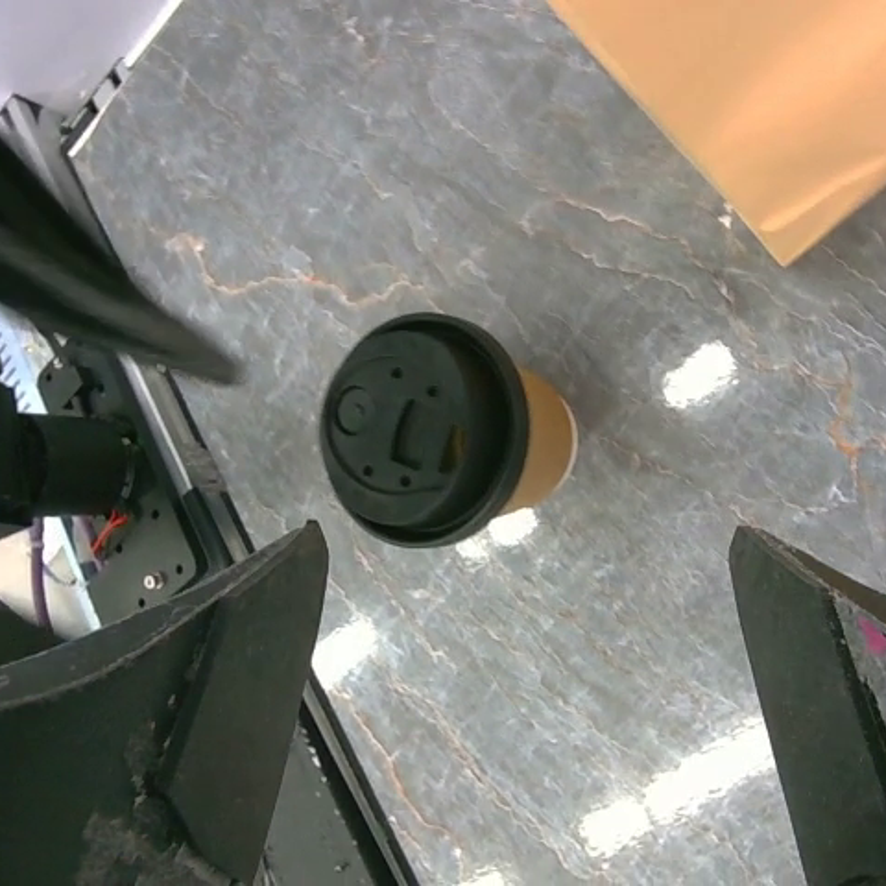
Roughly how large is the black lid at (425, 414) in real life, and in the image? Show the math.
Actual span ~ 8.6 cm
Endpoints: (425, 314), (425, 545)
Span in the image = 545 - 314 = 231 px
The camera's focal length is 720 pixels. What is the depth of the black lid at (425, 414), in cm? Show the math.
Distance from the camera = focal length * actual span / span in the image = 720 * 8.6 / 231 = 26.8 cm
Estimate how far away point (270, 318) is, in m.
0.430
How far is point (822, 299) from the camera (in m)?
0.302
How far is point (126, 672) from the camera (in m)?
0.078
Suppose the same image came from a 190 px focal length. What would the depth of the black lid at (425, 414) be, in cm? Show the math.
Distance from the camera = focal length * actual span / span in the image = 190 * 8.6 / 231 = 7.1 cm
